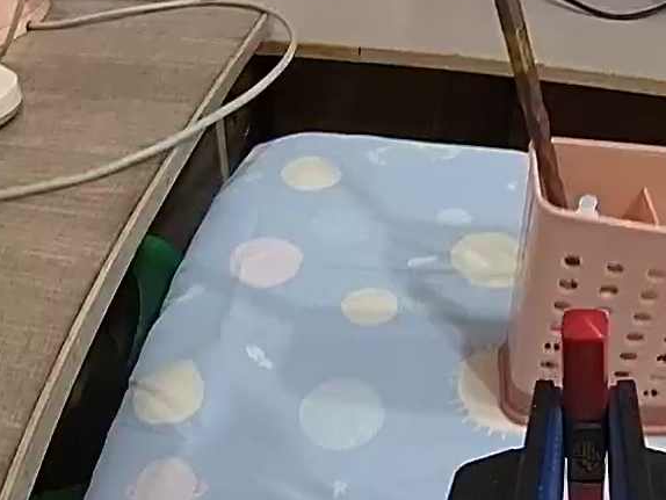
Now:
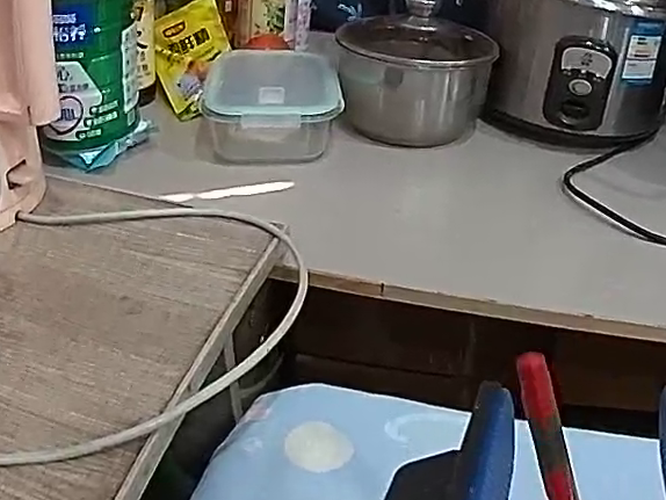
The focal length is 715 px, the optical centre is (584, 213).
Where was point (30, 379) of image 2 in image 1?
[57, 131]
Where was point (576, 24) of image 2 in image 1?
out of view
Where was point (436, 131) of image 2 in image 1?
out of view
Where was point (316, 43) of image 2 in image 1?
out of view
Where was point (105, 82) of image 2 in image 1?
out of view
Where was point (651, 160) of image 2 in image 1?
out of view
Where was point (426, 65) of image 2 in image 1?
out of view
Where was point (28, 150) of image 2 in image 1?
out of view
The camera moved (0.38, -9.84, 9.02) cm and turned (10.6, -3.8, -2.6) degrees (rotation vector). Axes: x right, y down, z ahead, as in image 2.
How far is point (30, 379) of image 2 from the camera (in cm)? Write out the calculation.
In image 1: (57, 131)
Lens distortion: too large to triangulate
Depth by eye ≈ 33.0 cm
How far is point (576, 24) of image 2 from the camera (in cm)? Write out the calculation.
In image 1: out of view, so can't triangulate
Depth by eye ≈ 77.4 cm
